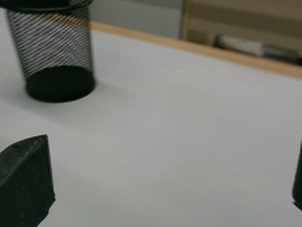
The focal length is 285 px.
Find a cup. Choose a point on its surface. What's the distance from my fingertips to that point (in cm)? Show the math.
Where the fingertips would meet: pixel (169, 146), depth ~ 11.2 cm
Cup: pixel (52, 45), depth ~ 27.5 cm
Ahead = object depth - fingertip depth = 27.5 - 11.2 = 16.3 cm
Right of the fingertips ~ -10.0 cm
Down from the fingertips ~ -8.8 cm
Straight-line distance = sqrt(ahead**2 + right**2 + down**2) = sqrt(16.3**2 + (-10.0)**2 + (-8.8)**2) = 21.1 cm
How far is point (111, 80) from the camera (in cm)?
35.4
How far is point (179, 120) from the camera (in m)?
0.291
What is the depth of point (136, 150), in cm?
25.1
